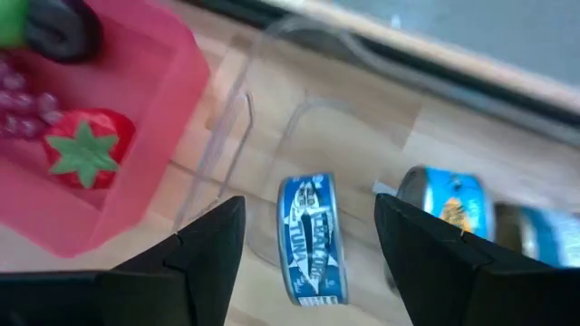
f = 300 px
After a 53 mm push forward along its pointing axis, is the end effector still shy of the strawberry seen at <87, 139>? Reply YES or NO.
YES.
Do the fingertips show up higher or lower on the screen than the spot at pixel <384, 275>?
Higher.
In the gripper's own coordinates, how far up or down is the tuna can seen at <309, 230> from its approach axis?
37 mm down.
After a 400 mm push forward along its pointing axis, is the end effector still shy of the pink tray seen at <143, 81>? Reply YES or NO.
NO.
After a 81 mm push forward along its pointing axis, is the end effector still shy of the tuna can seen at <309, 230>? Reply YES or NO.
NO.
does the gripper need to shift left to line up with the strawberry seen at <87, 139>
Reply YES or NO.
YES.
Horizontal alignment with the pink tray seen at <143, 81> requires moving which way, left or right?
Left.
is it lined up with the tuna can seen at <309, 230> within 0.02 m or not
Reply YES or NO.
NO.
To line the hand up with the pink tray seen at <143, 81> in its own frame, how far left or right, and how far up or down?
142 mm to the left, then 30 mm up.
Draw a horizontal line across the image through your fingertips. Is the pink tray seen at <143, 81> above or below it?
Above.
